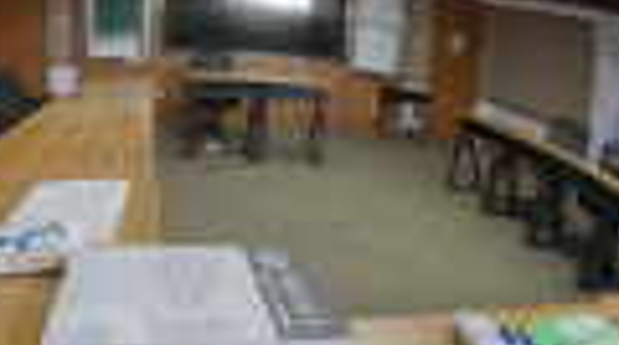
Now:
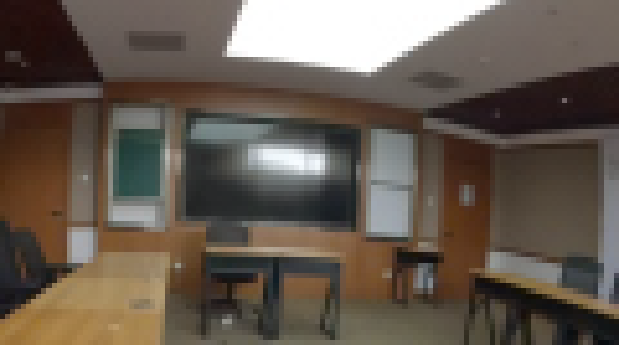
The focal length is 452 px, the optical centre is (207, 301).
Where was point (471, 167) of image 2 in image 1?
[462, 18]
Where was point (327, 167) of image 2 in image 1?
[313, 6]
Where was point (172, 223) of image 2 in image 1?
[155, 55]
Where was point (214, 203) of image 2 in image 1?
[196, 35]
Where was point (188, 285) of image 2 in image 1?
[172, 113]
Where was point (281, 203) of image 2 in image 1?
[265, 34]
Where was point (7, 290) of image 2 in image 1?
out of view
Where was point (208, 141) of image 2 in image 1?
out of view
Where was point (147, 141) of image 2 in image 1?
out of view
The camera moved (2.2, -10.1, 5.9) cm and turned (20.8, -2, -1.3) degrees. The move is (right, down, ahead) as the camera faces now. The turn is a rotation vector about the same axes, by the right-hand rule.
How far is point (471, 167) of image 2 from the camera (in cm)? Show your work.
Match in image 1: (462, 18)
Lens distortion: too large to triangulate
Depth by eye ≈ 576.2 cm
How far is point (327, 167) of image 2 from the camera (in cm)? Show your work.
Match in image 1: (313, 6)
Lens distortion: too large to triangulate
Depth by eye ≈ 544.1 cm
